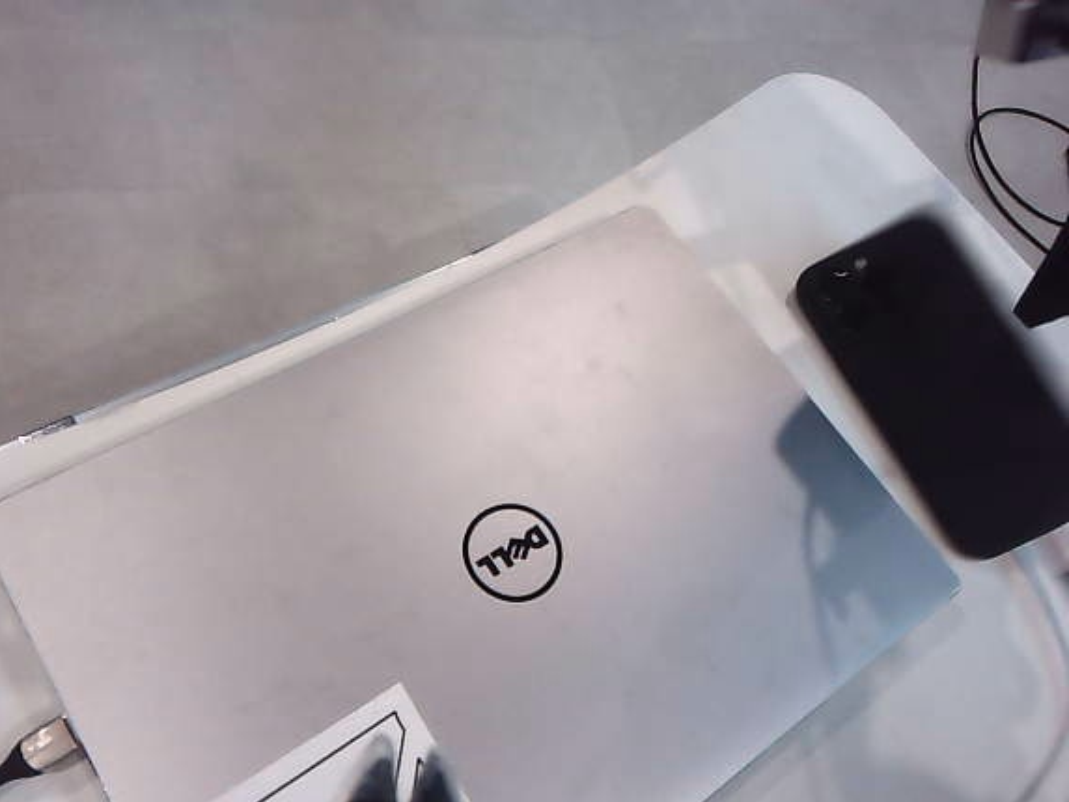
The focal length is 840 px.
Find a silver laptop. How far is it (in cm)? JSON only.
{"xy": [553, 504], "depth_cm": 34.6}
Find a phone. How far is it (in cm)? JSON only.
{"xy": [896, 306], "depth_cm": 43.5}
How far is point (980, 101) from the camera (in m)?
1.65
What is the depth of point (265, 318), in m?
1.16
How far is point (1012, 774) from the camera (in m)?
0.35
